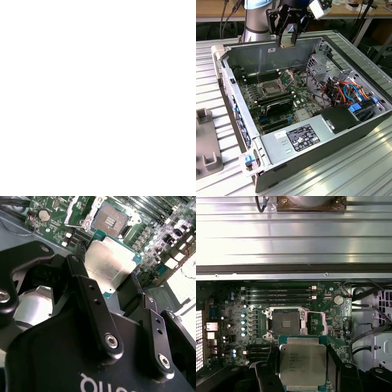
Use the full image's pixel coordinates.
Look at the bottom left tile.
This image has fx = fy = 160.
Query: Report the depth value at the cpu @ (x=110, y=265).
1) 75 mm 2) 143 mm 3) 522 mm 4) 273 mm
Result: 2) 143 mm
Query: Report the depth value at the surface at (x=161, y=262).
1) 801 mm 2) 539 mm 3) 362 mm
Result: 3) 362 mm
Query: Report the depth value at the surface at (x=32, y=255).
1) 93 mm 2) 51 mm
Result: 1) 93 mm
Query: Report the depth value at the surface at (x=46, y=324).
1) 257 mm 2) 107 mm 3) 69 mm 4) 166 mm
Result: 3) 69 mm
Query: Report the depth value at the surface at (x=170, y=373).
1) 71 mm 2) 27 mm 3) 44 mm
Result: 1) 71 mm
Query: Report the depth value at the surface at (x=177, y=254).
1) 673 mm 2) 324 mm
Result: 2) 324 mm
